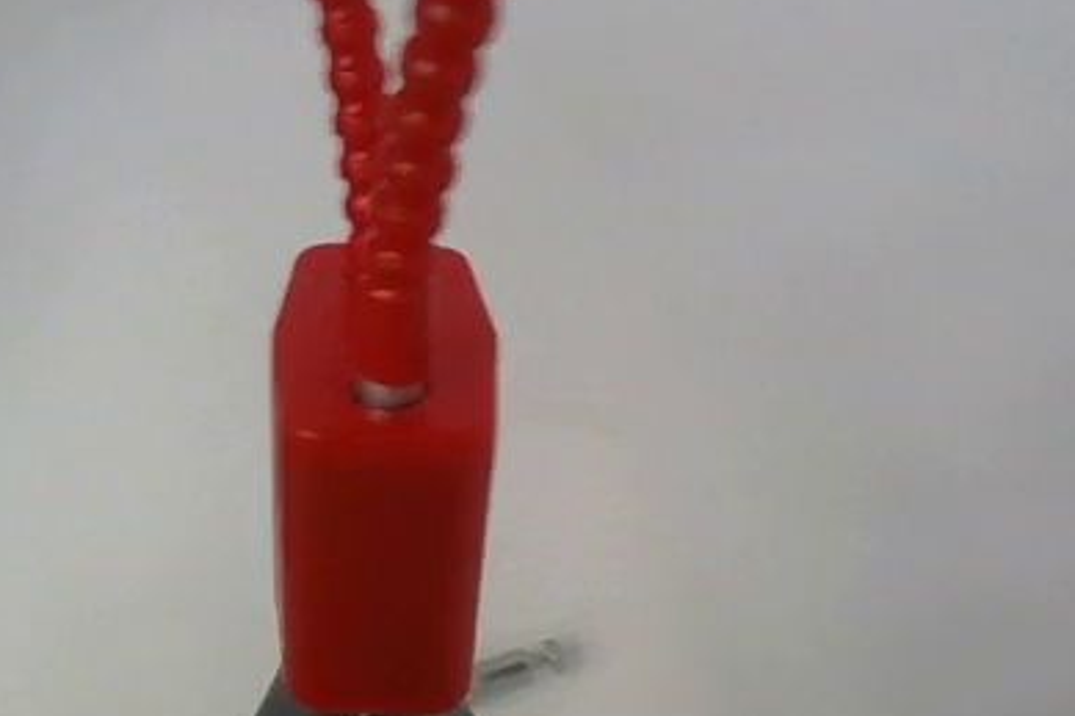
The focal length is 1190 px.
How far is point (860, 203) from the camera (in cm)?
36.8
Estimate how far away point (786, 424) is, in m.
0.335
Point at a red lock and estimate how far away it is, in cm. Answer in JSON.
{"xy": [382, 465], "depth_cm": 7.9}
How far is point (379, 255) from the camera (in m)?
0.075
